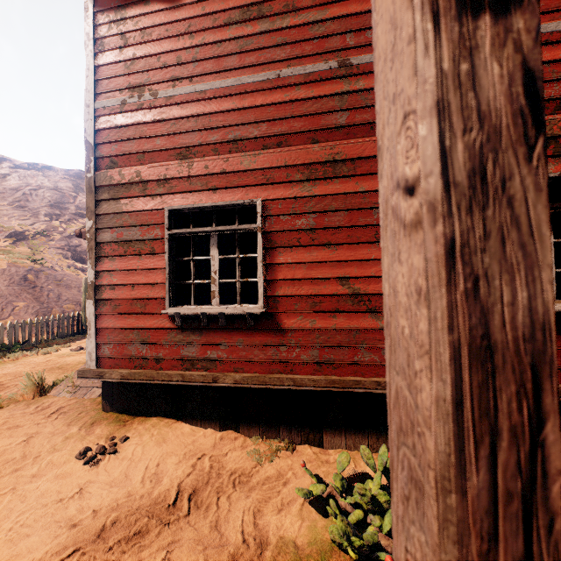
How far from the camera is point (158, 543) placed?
2324 mm

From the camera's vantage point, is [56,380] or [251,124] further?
[56,380]

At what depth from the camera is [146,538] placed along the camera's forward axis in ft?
7.79

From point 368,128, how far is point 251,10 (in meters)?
2.37

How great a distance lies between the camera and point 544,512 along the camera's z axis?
302 millimetres

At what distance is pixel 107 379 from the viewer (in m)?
4.04

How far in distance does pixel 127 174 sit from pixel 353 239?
3.41m

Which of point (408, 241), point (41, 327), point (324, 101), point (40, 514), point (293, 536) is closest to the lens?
point (408, 241)

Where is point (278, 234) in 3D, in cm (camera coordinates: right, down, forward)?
(-3, -61, 372)

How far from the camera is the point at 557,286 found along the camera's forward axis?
17.8ft

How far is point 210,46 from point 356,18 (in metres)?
1.99

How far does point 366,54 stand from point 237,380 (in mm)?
4471

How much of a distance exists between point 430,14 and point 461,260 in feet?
0.92

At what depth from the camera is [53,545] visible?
92.0 inches

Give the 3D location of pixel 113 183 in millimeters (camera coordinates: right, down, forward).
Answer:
(-2495, -1447, 4191)

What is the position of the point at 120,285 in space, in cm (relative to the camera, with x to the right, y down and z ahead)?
(-237, 7, 415)

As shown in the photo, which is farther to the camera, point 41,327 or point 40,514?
point 41,327

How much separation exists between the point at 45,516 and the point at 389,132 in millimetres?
4092

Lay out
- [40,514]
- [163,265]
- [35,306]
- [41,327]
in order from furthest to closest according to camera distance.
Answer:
[35,306]
[41,327]
[163,265]
[40,514]

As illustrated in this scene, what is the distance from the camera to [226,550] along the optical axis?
7.38ft

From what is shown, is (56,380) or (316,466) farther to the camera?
(56,380)

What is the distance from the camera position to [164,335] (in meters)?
4.00

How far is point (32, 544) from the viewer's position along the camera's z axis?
2.36 m
